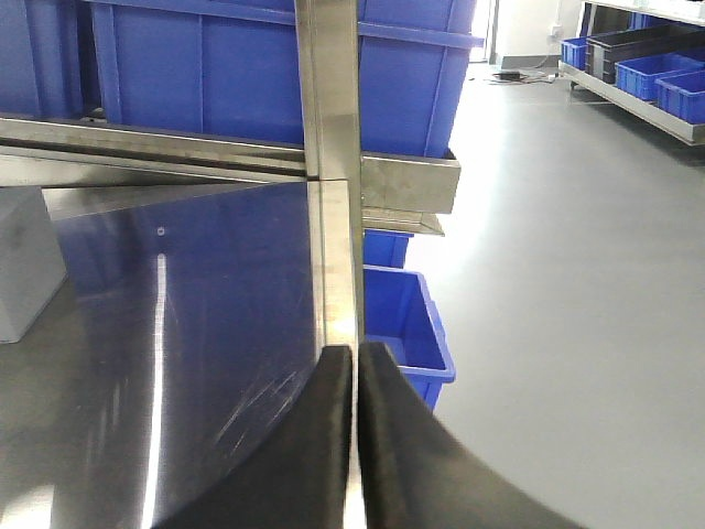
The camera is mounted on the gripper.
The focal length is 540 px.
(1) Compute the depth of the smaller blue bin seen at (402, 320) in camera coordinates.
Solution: 1.25 meters.
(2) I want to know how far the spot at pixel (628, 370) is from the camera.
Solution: 1.49 meters.
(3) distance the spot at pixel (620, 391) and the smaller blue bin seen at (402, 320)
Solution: 0.64 meters.
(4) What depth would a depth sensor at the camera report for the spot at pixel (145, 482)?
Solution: 0.27 meters.
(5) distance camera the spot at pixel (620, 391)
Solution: 1.42 meters.
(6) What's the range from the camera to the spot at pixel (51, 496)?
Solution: 0.26 meters.
